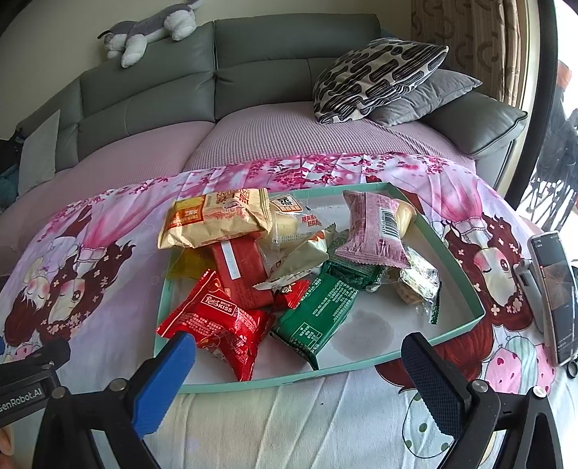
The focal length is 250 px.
Prompt: I wonder if point (306, 449) is further away from the camera than point (181, 95). True or false?
Response: false

Prompt: camera to point (337, 207) distance pls
Round it.
Response: 33 centimeters

Prompt: Okay, point (317, 321) versus point (336, 272): which one's closer to the camera?
Response: point (317, 321)

Prompt: Give an estimate of the distance between point (181, 95) and point (164, 140). Round it.
Response: 32 centimeters

Prompt: Give me the range from the camera to point (347, 198). Round it.
Response: 27 centimeters

Prompt: What's the distance between point (306, 449) and point (347, 198)? Round it.
Response: 24 centimeters

